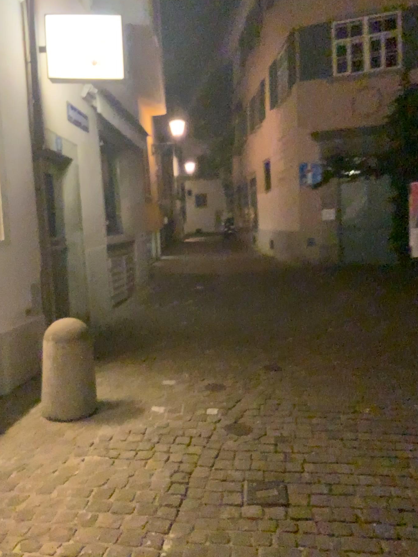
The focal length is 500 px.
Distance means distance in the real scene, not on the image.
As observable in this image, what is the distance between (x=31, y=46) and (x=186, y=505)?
4.00m

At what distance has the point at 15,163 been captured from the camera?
13.5 feet

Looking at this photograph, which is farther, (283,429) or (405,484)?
(283,429)

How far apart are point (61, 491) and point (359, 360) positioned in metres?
3.12

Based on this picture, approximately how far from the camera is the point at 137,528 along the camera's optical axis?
2334 millimetres

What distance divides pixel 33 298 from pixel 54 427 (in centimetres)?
144

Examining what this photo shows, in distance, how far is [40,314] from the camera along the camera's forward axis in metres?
4.65

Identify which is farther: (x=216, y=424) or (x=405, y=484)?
(x=216, y=424)

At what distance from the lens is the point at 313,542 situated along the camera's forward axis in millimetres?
2232

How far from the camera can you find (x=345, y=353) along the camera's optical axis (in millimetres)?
4994

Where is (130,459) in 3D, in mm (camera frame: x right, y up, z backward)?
(-463, -1072, -2962)

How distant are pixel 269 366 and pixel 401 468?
6.32ft

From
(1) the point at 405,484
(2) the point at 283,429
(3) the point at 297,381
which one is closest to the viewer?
(1) the point at 405,484

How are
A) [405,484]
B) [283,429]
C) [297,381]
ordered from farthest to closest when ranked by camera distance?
[297,381] → [283,429] → [405,484]

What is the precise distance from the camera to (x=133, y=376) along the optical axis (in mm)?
4458

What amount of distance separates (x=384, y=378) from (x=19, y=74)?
13.2 feet

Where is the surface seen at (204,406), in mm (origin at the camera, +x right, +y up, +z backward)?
(-32, -974, -3797)

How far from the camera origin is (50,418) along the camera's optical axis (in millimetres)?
3496

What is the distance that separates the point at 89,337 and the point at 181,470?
1.26 meters

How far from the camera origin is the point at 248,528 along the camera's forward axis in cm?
234

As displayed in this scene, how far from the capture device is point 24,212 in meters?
4.23

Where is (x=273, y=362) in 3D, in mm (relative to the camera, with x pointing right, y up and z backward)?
(629, -813, -4814)
